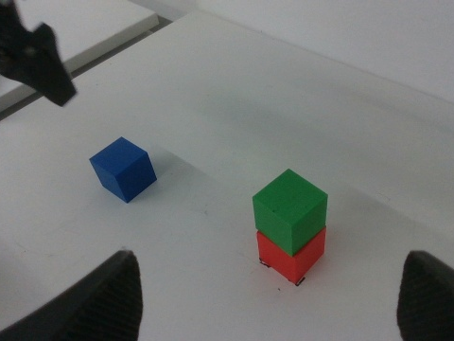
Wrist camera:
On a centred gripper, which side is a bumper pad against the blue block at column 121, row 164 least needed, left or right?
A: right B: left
A: right
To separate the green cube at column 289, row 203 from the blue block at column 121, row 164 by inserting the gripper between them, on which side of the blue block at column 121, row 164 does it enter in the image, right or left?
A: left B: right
B: right
